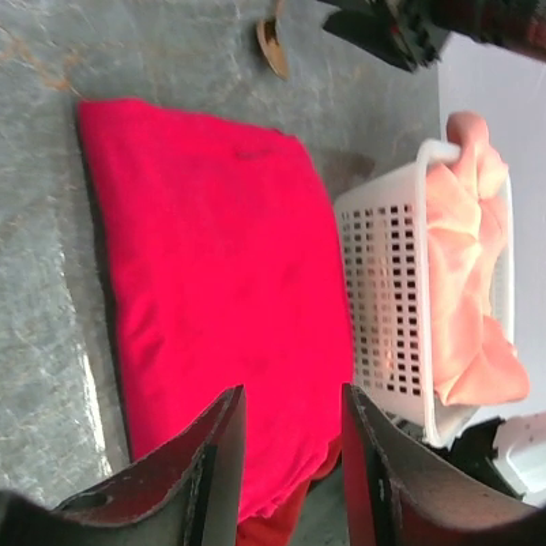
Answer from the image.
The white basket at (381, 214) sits 34 cm from the gripper's fingertips.
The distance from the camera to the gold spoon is 41 cm.
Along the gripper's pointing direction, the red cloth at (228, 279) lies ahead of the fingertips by 16 cm.
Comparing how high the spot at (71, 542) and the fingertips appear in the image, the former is lower.
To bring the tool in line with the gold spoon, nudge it left.
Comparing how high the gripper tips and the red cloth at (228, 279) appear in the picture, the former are lower.
